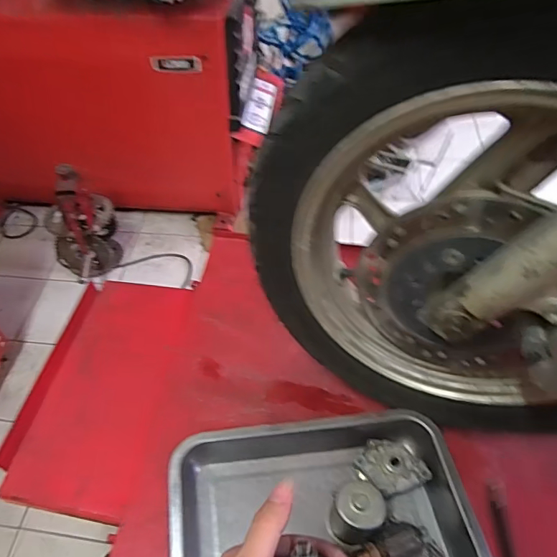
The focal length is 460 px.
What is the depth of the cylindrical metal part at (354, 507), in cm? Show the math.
Edges: (358, 478), (358, 545)
Actual span ≈ 7.1 cm
Span in pixels = 545 - 478 = 67 px
Depth = focal length × actual span / span in pixels = 460 × 7.1 / 67 = 48.7 cm
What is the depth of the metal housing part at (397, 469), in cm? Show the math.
Edges: (372, 440), (404, 493)
Actual span ≈ 7.3 cm
Span in pixels = √((404 - 372)² + (493 - 440)²) = 62 px
Depth = focal length × actual span / span in pixels = 460 × 7.3 / 62 = 54.2 cm
